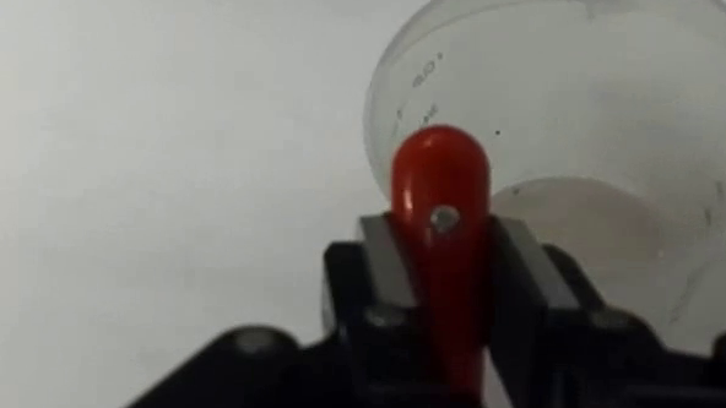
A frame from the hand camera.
Is the point at 205,310 set back farther from the camera than the point at 540,306? Answer: Yes.
Checking: how far is the point at 210,278 from my camera right now in m? Answer: Roughly 0.292 m from the viewpoint.
Tell me the distance between the camera and the point at 580,139. Measure in m. Answer: I'd estimate 0.208 m.
